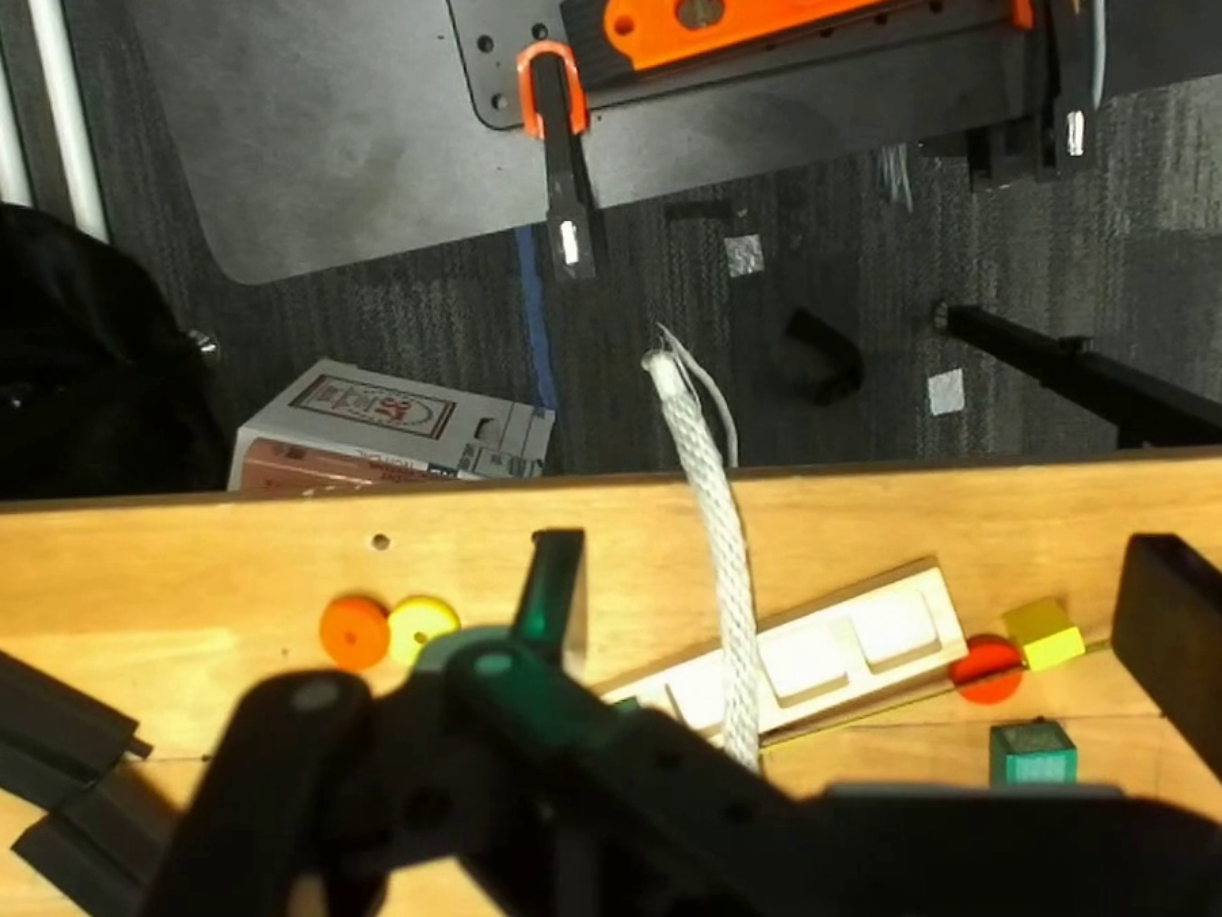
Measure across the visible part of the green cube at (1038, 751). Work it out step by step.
Actual size ≈ 4.2 cm
Endpoints: (990, 754), (1076, 750)
Size in pixels = √((1076 − 990)² + (754 − 750)²) = 86 px
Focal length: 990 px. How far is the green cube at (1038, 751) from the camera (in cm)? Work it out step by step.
Depth = focal length × actual size ÷ size in pixels = 990 × 4.2 ÷ 86 = 48.3 cm
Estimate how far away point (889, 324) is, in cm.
138.8
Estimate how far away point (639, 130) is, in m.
0.473
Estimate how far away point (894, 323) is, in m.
1.388
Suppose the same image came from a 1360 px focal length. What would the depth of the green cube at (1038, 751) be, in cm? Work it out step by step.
Depth = focal length × actual size ÷ size in pixels = 1360 × 4.2 ÷ 86 = 66.4 cm
